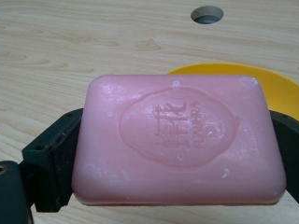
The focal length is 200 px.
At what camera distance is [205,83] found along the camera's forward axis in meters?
0.080

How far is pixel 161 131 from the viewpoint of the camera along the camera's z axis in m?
0.072

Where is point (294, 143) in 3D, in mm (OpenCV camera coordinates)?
(52, 11, 71)

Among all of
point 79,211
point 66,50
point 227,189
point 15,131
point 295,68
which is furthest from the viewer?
point 66,50

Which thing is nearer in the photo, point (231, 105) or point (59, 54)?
point (231, 105)

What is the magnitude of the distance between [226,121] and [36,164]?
0.213 feet

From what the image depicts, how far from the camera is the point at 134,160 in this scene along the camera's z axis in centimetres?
6.9

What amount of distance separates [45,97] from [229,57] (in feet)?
0.811

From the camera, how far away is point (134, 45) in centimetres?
30.1

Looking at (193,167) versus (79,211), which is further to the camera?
(79,211)

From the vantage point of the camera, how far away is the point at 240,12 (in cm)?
29.9

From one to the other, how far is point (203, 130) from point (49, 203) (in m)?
0.057

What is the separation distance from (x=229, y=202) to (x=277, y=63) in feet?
0.748

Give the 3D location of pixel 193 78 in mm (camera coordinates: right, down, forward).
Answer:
(18, -14, 82)

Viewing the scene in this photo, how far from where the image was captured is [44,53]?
1.088ft

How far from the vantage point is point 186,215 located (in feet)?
0.551

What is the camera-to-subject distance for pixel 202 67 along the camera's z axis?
18.3 cm

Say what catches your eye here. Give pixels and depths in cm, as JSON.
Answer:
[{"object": "pink soap bar", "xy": [178, 140], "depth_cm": 7.0}, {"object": "yellow bowl", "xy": [295, 93], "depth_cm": 15.4}]
